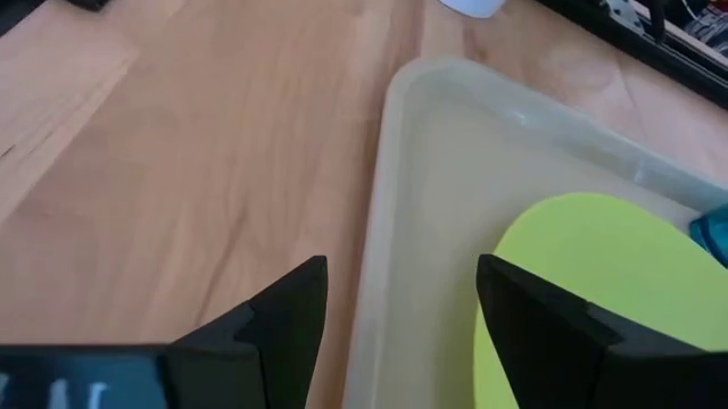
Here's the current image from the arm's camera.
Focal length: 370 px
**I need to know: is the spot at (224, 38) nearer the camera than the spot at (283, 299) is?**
no

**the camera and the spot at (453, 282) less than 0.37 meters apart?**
yes

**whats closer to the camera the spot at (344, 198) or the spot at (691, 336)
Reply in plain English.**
Of the spot at (691, 336) and the spot at (344, 198), the one nearer the lens is the spot at (344, 198).

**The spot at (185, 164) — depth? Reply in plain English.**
The spot at (185, 164) sits 0.149 meters from the camera.

